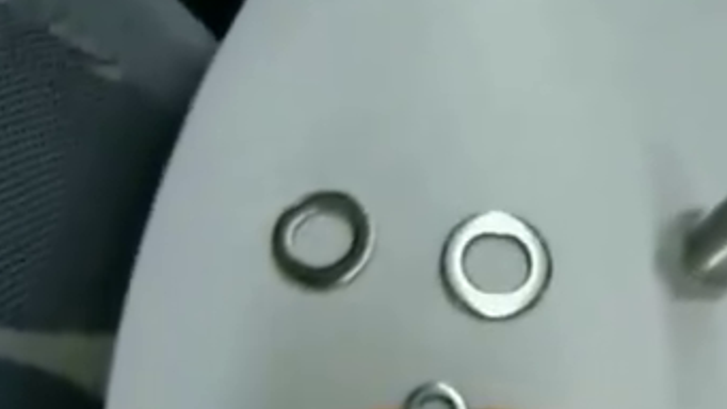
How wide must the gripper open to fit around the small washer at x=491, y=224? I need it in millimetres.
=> Something like 36mm.
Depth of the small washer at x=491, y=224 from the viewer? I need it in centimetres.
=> Looks like 15.0cm.
